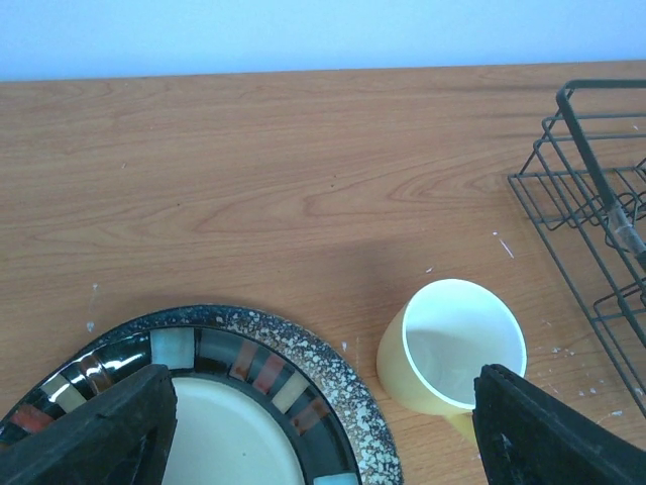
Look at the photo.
Going to the mug and then back again, does the gripper move rightward first, in the camera's view?

yes

With the picture turned half a revolution, where would the gripper lie relative to the mug, right or left?

right

